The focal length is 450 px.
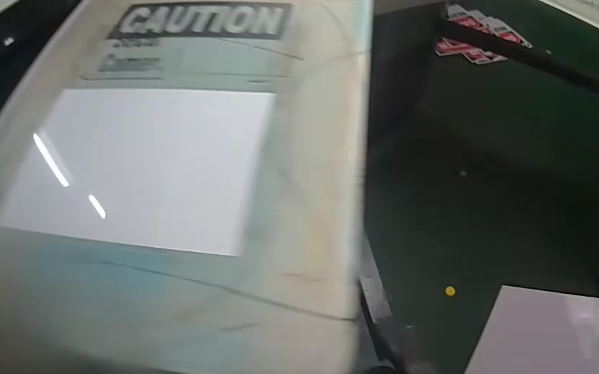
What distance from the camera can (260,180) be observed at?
1.737 ft

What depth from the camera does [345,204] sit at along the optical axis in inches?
19.95

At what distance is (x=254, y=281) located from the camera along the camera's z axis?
0.45m

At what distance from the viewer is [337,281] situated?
1.472 feet

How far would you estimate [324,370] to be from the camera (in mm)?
392

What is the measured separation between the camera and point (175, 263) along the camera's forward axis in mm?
445

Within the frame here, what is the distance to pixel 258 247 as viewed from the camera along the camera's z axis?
47.4cm

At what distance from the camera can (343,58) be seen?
66.3 centimetres
